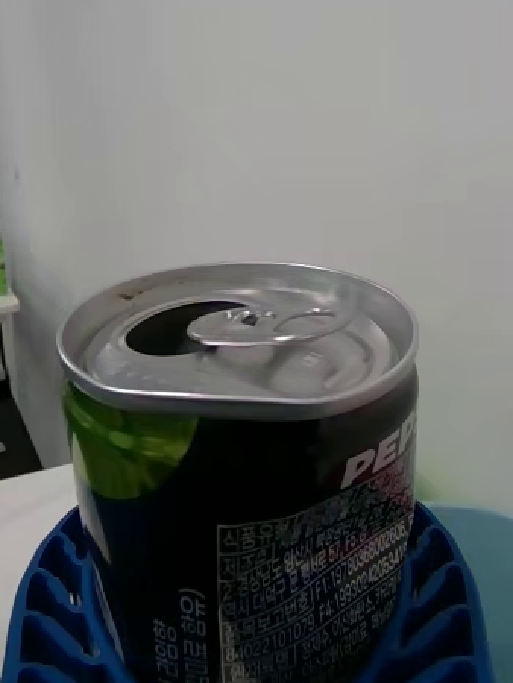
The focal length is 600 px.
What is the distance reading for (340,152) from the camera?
0.509 meters

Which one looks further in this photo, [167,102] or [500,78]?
[167,102]

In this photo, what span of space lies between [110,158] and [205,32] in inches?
18.71

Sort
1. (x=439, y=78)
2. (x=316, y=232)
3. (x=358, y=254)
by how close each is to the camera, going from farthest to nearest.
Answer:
(x=316, y=232) > (x=358, y=254) > (x=439, y=78)

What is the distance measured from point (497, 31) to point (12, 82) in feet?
6.726

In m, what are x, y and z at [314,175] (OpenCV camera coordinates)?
(0.054, -0.155, 0.548)

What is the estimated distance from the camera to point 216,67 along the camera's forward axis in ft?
2.250

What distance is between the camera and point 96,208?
1.255m

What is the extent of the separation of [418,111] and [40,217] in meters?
1.667

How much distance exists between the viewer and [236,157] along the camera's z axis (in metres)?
0.676

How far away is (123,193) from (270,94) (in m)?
0.542

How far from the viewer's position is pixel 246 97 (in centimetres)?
63.5

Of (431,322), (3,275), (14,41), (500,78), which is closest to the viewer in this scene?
(500,78)

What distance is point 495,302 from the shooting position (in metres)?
0.394

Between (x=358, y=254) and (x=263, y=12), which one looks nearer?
(x=358, y=254)

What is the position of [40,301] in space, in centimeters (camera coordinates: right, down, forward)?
(-75.8, -14.3, 207.0)

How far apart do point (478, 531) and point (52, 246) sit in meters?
1.599

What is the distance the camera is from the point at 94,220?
1.281m

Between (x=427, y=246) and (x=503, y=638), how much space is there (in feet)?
0.864

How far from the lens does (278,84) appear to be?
0.577 metres

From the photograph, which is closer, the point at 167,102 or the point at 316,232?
the point at 316,232

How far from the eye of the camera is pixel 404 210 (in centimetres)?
45.3

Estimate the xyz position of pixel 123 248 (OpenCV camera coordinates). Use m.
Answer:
(-0.250, -0.177, 1.113)
